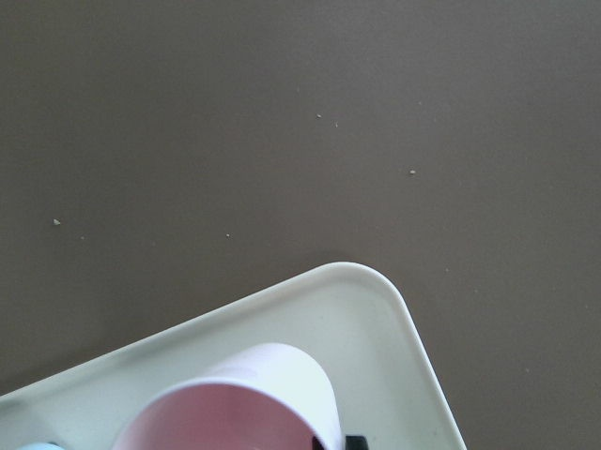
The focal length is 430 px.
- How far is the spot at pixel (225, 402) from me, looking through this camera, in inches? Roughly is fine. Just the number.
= 9
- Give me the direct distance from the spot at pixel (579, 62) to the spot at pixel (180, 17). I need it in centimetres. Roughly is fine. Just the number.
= 23
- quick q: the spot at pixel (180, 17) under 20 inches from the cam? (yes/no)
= Yes.
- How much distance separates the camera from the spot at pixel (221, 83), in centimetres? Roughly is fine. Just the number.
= 26
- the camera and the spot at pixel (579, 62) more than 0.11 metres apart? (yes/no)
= Yes.
